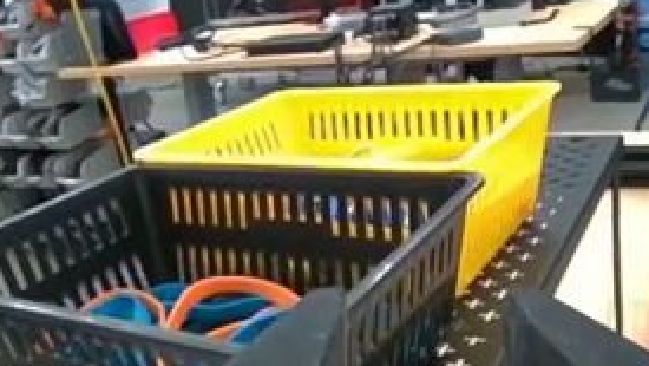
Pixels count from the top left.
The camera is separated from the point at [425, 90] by 359 mm.
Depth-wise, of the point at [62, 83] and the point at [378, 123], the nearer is the point at [378, 123].
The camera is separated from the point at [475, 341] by 253 mm.
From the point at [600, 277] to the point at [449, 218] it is 386 mm.
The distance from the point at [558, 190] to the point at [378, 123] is 94 mm.
